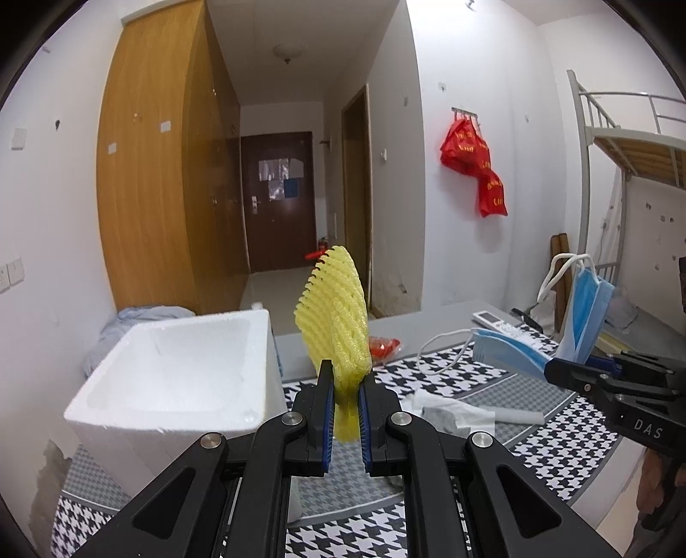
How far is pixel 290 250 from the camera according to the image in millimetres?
3795

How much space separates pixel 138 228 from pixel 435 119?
1708 millimetres

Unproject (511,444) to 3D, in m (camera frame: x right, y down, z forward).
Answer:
(0.212, 0.185, 0.249)

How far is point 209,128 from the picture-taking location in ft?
4.76

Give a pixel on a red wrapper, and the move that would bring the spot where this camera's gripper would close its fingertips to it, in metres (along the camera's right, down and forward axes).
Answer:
[383, 345], offset (0.067, 0.047, 0.323)

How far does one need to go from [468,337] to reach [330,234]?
3289 millimetres

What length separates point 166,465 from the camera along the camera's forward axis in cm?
12.4

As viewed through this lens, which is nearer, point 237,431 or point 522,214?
point 237,431

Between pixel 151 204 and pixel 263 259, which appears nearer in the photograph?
pixel 151 204

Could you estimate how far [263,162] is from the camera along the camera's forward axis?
10.631ft

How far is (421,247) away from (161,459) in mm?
1485

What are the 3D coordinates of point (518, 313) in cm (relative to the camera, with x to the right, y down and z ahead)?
(123.5, 10.9, 159.5)

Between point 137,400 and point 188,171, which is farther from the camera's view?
point 188,171

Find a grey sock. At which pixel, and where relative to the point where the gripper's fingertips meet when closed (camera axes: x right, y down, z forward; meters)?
(441, 416), offset (0.123, 0.115, 0.167)

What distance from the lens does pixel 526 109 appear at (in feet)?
4.04

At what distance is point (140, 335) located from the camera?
0.23 meters

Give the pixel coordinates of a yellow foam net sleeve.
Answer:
(337, 317)

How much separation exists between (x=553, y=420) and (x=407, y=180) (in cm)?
148.5

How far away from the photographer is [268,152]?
3210 millimetres

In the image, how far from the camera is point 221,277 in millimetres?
1933

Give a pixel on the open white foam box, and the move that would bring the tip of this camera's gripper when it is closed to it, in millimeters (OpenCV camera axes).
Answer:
(180, 378), offset (-201, 62, 136)
